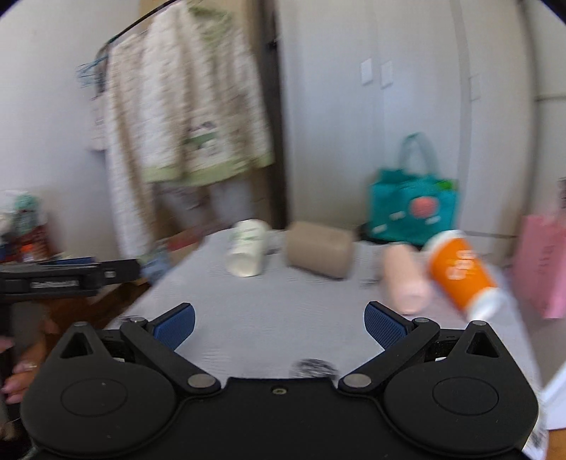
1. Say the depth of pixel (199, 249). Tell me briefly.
Roughly 20.5 inches from the viewpoint.
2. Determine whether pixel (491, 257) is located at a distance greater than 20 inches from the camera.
Yes.
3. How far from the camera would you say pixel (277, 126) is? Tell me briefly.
43.3 inches.
